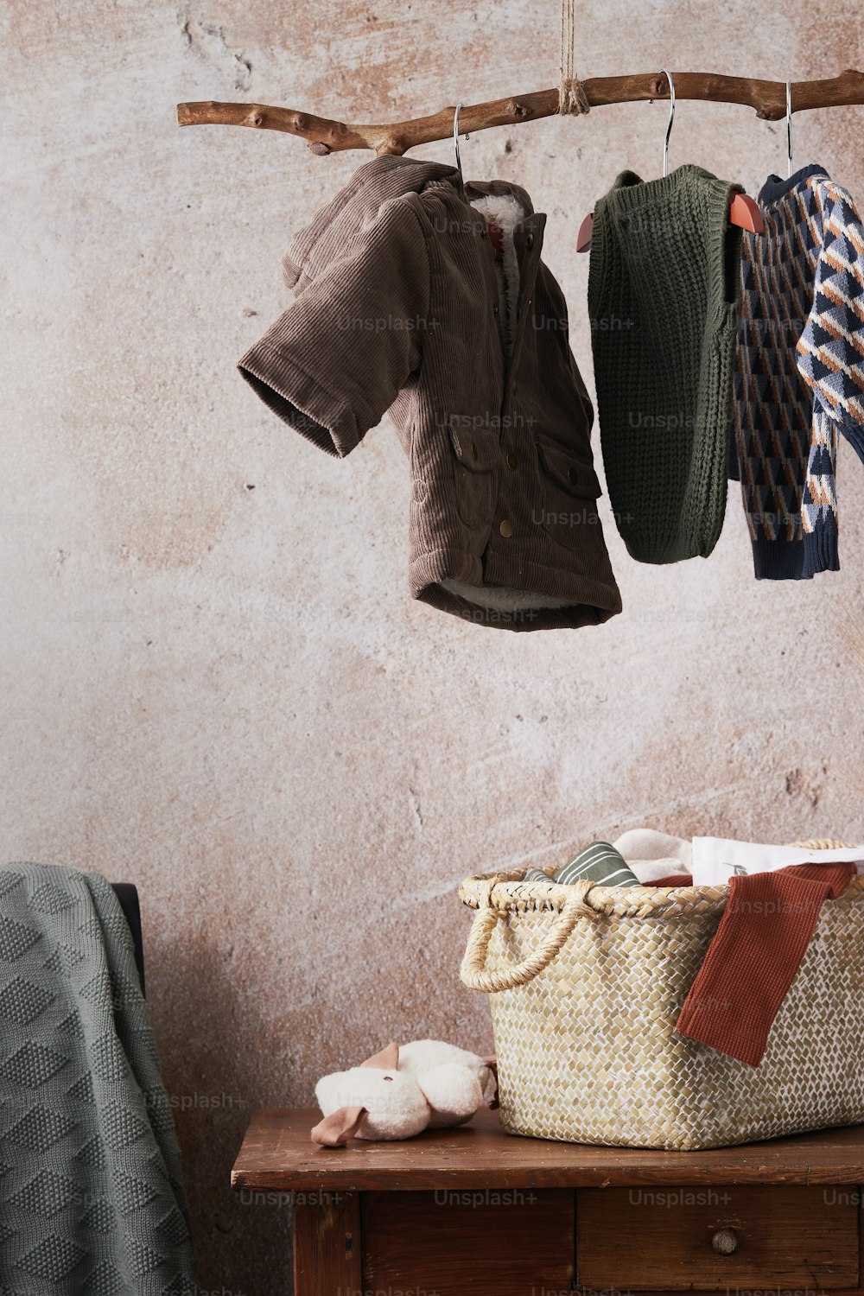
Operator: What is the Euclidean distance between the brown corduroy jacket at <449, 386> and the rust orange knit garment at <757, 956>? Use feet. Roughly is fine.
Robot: 2 ft
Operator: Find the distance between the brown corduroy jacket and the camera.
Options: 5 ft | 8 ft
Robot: 5 ft
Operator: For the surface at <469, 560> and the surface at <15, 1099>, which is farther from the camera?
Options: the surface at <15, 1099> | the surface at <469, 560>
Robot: the surface at <15, 1099>
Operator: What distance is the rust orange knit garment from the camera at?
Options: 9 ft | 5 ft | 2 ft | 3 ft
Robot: 5 ft
